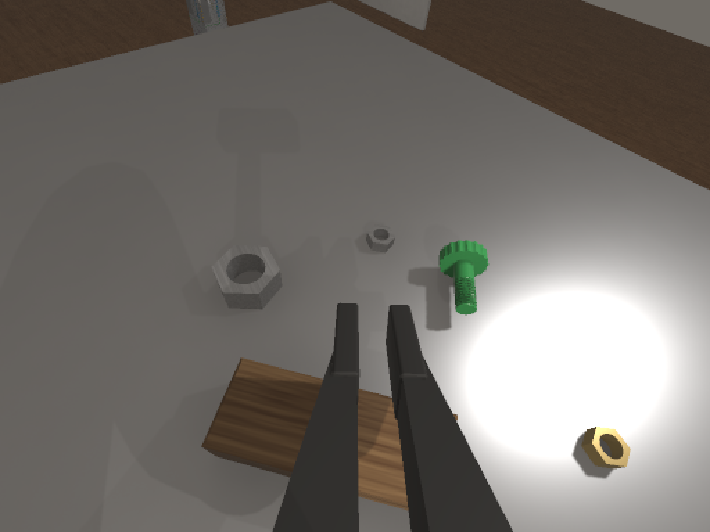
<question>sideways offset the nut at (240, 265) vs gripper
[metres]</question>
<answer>I'd say 0.073 m to the left.</answer>
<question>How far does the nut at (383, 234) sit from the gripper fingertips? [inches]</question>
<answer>roughly 4.4 in</answer>
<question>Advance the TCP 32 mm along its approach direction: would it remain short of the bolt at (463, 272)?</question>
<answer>yep</answer>
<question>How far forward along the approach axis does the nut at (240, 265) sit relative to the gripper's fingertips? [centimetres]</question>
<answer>About 7.3 cm.</answer>
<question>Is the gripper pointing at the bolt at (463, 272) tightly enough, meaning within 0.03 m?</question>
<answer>nope</answer>
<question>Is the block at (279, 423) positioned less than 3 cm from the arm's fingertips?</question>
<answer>nope</answer>
